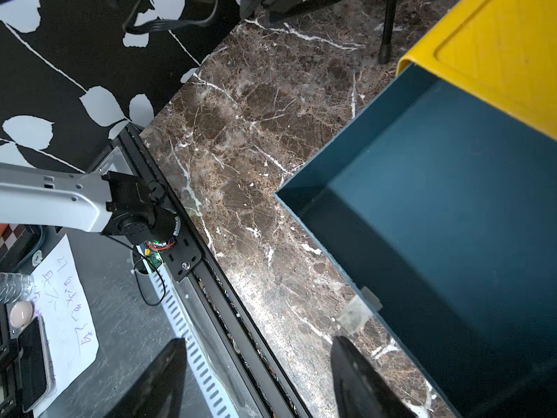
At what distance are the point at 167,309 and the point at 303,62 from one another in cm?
49.4

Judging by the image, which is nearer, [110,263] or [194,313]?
[194,313]

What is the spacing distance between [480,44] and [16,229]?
85.9cm

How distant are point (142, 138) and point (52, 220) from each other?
0.325 meters

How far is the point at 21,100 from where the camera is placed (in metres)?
0.399

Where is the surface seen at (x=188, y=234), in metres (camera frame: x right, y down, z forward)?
(-0.169, 0.044, 0.419)

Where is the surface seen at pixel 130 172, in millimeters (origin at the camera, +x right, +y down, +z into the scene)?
(-341, -78, 506)

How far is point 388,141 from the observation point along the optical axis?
0.211 m

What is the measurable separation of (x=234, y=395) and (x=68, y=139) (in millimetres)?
601

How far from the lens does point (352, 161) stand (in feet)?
0.705

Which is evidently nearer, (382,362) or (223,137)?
(382,362)

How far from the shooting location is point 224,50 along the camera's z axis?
0.527m

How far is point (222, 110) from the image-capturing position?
1.586 ft

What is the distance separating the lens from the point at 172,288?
40.5 cm

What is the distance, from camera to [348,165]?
0.708 feet

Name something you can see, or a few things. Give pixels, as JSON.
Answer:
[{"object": "pulled-out blue drawer", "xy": [466, 235]}]

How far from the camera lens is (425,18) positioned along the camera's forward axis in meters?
0.411
